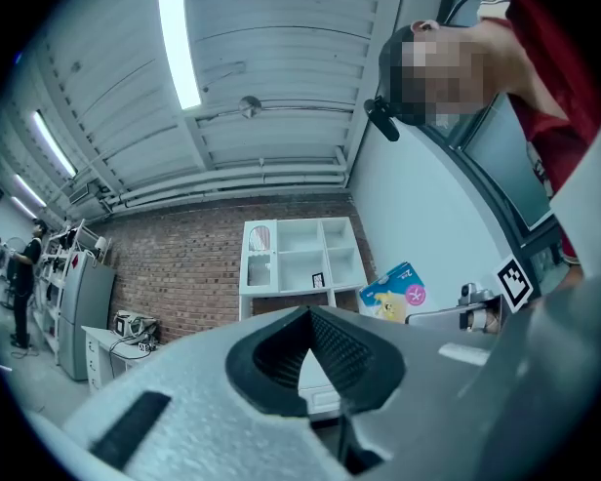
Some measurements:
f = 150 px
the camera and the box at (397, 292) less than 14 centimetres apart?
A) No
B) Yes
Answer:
A) No
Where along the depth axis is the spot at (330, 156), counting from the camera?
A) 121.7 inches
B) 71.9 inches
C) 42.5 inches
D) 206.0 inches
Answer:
B) 71.9 inches
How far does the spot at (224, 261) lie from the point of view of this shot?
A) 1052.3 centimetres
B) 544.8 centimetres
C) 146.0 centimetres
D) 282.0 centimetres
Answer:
C) 146.0 centimetres
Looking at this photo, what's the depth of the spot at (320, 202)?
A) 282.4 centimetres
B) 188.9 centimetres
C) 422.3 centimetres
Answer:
B) 188.9 centimetres
